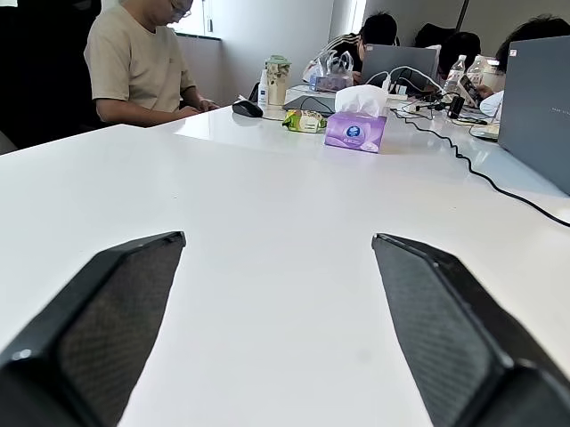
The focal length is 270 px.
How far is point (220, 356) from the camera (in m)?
0.178
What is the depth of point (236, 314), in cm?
20.6
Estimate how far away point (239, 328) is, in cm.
19.6
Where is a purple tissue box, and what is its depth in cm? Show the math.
Pixel: (353, 131)
Edge pixels: (327, 126), (382, 135)
Size in pixels = √((382 − 327)² + (135 − 126)²) = 56 px
Real size ≈ 11.6 cm
Depth = focal length × real size ÷ size in pixels = 270 × 11.6 ÷ 56 = 55.9 cm
